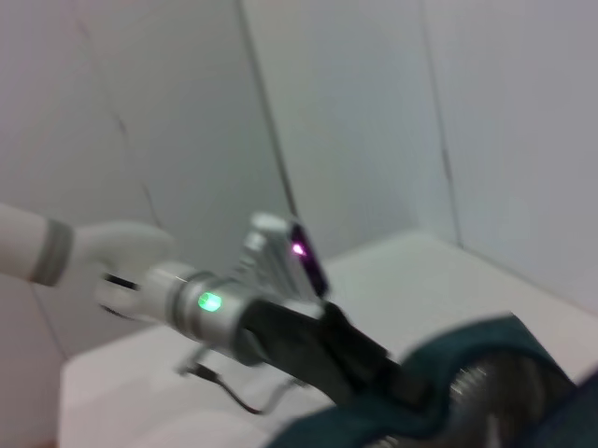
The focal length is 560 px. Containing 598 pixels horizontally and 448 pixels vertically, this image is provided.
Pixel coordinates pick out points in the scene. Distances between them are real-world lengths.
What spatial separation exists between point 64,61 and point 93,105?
116 millimetres

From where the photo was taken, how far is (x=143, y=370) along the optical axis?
0.742 meters

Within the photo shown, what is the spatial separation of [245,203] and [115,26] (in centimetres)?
53.3

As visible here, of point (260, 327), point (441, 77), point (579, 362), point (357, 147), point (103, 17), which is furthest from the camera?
point (103, 17)

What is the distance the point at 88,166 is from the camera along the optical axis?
1423 millimetres

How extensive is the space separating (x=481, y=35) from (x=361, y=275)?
15.70 inches

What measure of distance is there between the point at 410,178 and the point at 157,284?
500 mm

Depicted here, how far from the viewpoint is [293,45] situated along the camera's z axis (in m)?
1.132

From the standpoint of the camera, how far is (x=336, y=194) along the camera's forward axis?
3.960 ft

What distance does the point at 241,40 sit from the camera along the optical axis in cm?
139.1

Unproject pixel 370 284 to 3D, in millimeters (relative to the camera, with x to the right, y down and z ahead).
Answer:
(97, 87, 839)

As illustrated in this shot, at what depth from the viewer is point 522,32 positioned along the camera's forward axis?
21.54 inches

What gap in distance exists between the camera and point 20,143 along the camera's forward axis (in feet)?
4.491

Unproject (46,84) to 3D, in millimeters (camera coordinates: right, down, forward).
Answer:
(-605, -332, 1336)

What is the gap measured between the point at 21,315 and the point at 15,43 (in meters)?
0.701

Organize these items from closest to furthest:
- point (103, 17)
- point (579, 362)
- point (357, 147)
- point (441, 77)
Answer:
1. point (579, 362)
2. point (441, 77)
3. point (357, 147)
4. point (103, 17)

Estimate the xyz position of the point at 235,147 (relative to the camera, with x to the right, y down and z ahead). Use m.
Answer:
(-0.181, -0.205, 1.480)

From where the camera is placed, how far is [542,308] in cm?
67.6

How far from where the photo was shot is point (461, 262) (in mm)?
824

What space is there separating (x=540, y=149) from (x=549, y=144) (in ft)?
0.053

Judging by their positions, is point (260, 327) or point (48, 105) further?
point (48, 105)

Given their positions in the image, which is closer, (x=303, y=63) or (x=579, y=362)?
(x=579, y=362)
